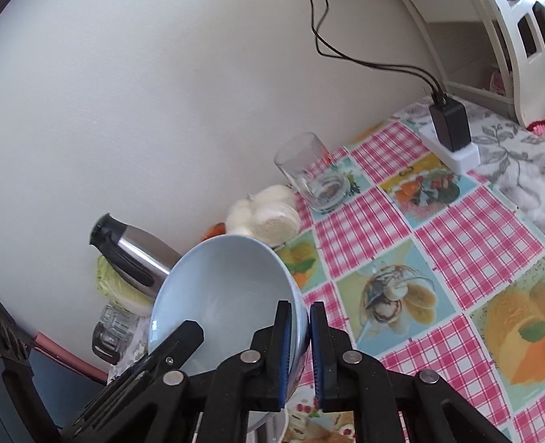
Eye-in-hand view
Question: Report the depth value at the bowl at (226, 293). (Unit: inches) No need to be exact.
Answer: 7 in

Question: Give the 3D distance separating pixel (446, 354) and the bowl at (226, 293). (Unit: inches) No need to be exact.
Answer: 8 in

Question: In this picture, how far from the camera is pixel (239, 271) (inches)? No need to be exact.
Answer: 7 in

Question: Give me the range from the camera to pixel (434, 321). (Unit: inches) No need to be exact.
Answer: 8 in

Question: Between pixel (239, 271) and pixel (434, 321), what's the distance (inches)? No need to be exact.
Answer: 8 in

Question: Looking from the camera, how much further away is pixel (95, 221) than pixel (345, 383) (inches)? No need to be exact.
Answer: 22 in

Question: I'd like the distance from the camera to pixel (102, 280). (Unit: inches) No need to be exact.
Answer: 20 in

